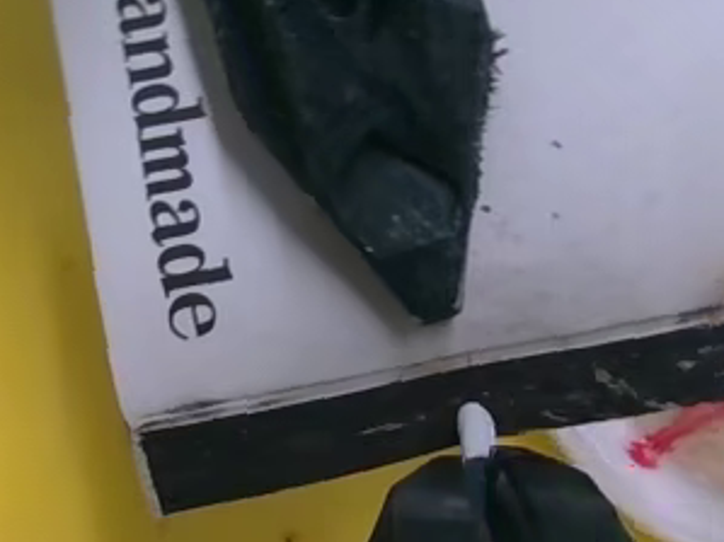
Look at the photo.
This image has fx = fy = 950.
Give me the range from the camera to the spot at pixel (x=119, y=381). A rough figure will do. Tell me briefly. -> The camera is 0.11 m from the spot at pixel (x=119, y=381).
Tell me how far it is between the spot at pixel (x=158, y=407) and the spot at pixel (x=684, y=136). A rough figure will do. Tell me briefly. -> Somewhere around 0.07 m.
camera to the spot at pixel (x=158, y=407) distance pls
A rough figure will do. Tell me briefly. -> It's about 0.11 m away.
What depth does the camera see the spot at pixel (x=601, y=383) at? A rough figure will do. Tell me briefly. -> Looks like 0.11 m.
